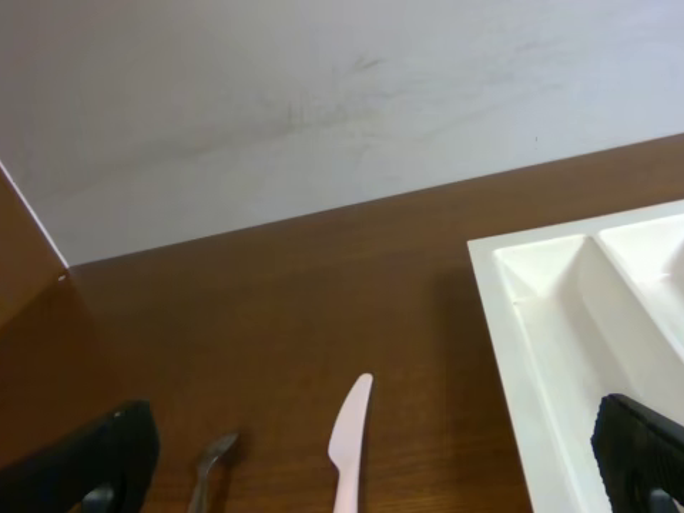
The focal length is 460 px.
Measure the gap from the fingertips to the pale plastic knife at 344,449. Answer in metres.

0.214

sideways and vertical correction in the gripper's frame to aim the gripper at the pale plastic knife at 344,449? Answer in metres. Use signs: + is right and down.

-0.022, 0.164

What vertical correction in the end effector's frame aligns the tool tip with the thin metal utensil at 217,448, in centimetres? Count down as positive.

17.9

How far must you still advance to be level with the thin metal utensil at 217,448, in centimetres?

15.1

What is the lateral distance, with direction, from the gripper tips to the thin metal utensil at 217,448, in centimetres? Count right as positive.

-10.9

